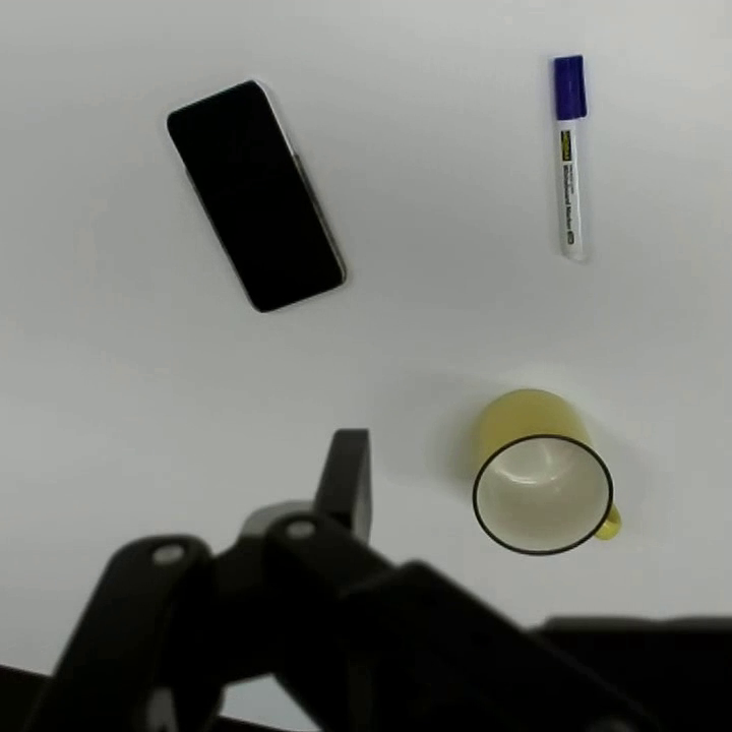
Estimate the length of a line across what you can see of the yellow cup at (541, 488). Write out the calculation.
Real size ≈ 12.2 cm
Opposite edges: (517, 390), (557, 552)
Apparent size = √((557 − 517)² + (552 − 390)²) = 167 px
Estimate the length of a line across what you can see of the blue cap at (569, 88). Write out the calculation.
Real size ≈ 3.7 cm
Opposite edges: (566, 57), (572, 117)
Apparent size = √((572 − 566)² + (117 − 57)²) = 60 px
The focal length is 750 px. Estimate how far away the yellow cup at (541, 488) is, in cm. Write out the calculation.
Depth = focal length × real size / apparent size = 750 × 12.2 / 167 = 54.8 cm
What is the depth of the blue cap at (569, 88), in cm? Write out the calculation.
Depth = focal length × real size / apparent size = 750 × 3.7 / 60 = 46.2 cm
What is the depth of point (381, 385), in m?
0.573
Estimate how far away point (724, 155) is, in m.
0.502
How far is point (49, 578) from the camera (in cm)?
64.8
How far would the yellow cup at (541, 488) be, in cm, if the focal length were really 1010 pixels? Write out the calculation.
Depth = focal length × real size / apparent size = 1010 × 12.2 / 167 = 73.8 cm
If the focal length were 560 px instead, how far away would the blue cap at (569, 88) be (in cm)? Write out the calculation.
Depth = focal length × real size / apparent size = 560 × 3.7 / 60 = 34.5 cm
